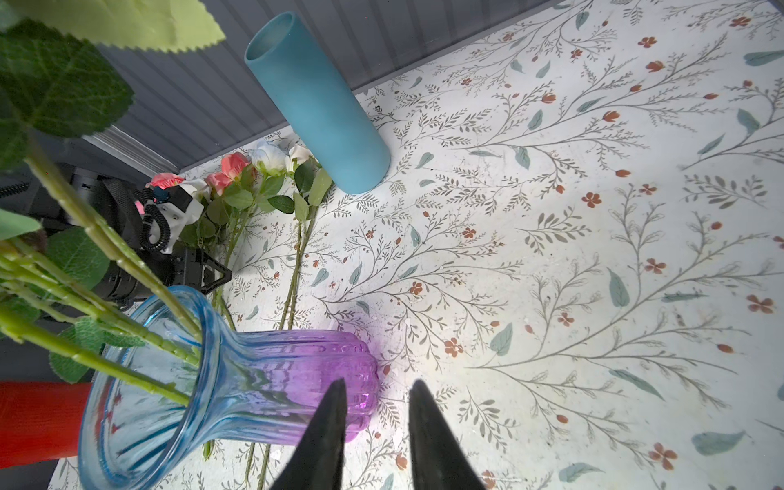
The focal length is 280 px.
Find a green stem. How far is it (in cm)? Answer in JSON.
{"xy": [102, 364], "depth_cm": 13.9}
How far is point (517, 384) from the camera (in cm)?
25.7
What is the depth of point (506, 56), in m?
0.420
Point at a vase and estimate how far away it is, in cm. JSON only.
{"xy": [257, 385], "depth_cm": 18.1}
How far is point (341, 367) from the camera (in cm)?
25.4
